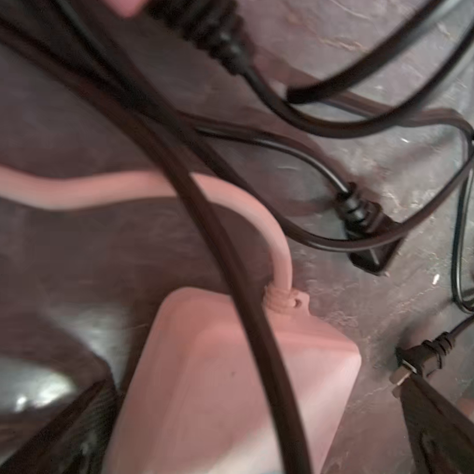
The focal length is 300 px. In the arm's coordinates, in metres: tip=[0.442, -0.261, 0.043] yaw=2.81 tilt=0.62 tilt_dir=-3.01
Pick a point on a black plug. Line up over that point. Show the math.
Black plug: at (361, 214)
Spot straight below the gripper: (220, 349)
Error right in the image ≈ 0.061 m
Error up in the image ≈ 0.047 m
Image right, in the arm's axes = (cos(yaw), sin(yaw)) = (cos(2.81), sin(2.81)) = (-0.946, 0.326)
Image up, in the arm's axes = (-sin(yaw), cos(yaw)) = (-0.326, -0.946)
Move = error right * image right + error up * image up = 0.061 * (-0.946, 0.326) + 0.047 * (-0.326, -0.946) = (-0.073, -0.025) m
Target = tip + move = (0.442, -0.261) + (-0.073, -0.025) = (0.369, -0.286) m
Distance to move = sqrt((-0.073)^2 + (-0.025)^2) = 0.077 m
Already lined up (within 0.02 m)? 0.077 >= 0.02, so no
